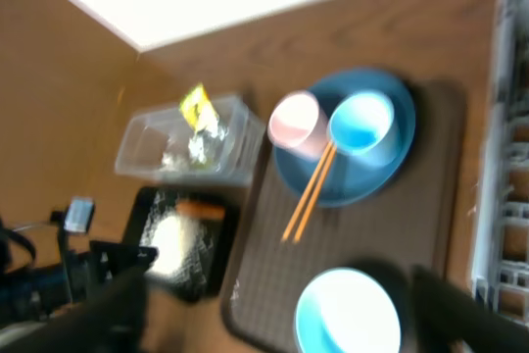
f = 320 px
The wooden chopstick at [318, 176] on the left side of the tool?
No

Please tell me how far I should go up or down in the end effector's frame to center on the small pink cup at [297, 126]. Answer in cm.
For the arm to point straight at the small pink cup at [297, 126], its up/down shift in gripper coordinates is 5.5 centimeters down.

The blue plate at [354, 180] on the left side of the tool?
No

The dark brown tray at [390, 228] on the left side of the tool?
No

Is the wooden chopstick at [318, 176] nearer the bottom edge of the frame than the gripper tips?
No.

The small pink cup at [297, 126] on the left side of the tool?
No

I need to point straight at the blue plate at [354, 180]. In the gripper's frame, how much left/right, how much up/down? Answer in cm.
The in-plane displacement from the gripper axis to the blue plate at [354, 180] amounts to 11.4 centimeters to the right and 12.2 centimeters down.

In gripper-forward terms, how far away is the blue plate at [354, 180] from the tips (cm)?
Measured along the approach axis, the fingertips are short of the blue plate at [354, 180] by 33.2 centimeters.

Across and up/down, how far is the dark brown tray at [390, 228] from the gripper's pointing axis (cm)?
To line the gripper up with the dark brown tray at [390, 228] in its own frame, it should move 14.8 centimeters to the right and 15.7 centimeters down.

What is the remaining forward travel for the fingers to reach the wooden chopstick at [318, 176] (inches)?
Looking down the gripper's axis, the fingertips are behind the wooden chopstick at [318, 176] by 12.8 inches.

